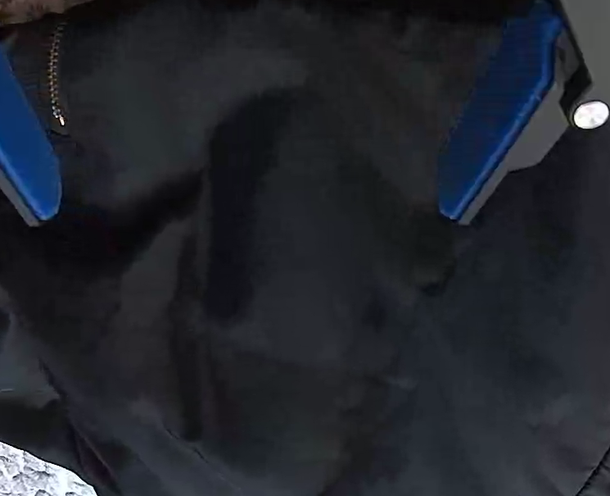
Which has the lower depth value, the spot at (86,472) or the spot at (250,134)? The spot at (250,134), it seems.
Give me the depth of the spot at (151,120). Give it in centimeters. Roughly 16.2 centimeters from the viewpoint.
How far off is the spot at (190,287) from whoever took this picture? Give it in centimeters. Around 17.1 centimeters.
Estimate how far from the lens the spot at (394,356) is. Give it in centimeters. The spot at (394,356) sits about 16.3 centimeters away.
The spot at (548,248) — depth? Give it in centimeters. 14.5 centimeters or so.
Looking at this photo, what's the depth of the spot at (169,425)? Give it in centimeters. Estimated at 18.1 centimeters.
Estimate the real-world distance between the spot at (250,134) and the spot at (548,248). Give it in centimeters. Around 10.0 centimeters, point to point.
